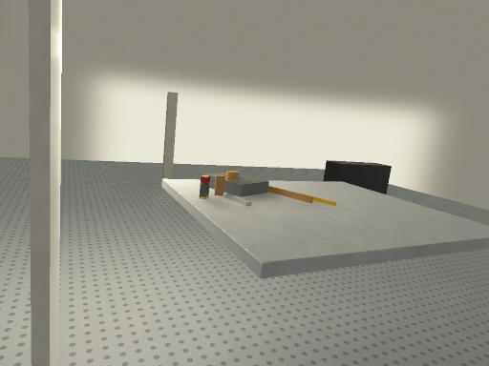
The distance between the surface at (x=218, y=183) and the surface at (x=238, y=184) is 63 millimeters.
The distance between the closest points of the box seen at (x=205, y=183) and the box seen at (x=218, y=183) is 39 millimeters.
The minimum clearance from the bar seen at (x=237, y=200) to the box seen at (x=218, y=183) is 15 millimeters.
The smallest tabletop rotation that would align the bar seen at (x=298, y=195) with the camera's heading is 51 deg.
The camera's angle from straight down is 79 deg.
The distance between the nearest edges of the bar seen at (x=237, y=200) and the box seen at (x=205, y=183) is 51 millimeters.
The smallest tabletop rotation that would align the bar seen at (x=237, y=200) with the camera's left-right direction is 51 deg.
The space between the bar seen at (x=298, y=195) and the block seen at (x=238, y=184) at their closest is 13 millimeters.
